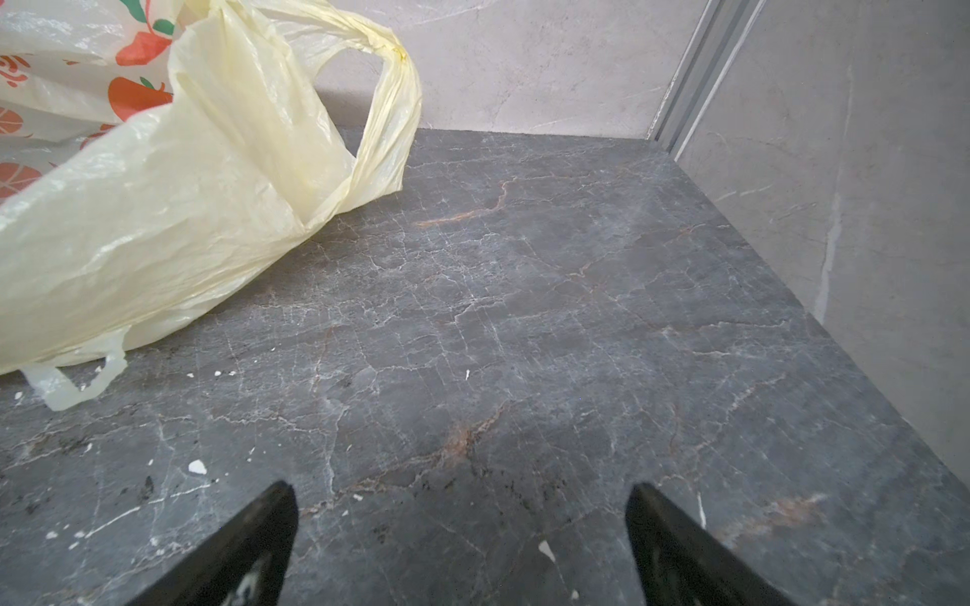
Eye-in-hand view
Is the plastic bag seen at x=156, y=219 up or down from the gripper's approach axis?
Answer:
up
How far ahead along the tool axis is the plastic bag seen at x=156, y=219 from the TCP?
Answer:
6.8 cm
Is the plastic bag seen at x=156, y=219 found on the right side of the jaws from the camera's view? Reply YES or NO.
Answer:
NO
